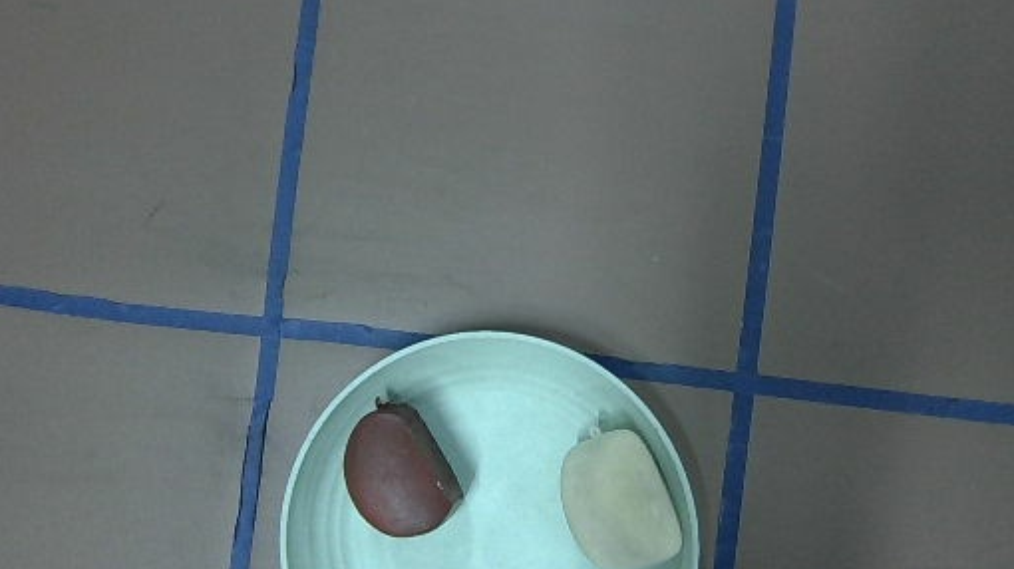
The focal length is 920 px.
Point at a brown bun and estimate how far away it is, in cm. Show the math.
Pixel: (398, 470)
Edges: (362, 418), (430, 531)
Apparent span = sqrt((430 - 362)^2 + (531 - 418)^2) = 132 px
Physical span: about 6.1 cm
Depth = focal length * physical span / apparent span = 920 * 6.1 / 132 = 42.5 cm
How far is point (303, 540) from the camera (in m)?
0.454
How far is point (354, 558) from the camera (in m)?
0.465
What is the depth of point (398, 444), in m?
0.433
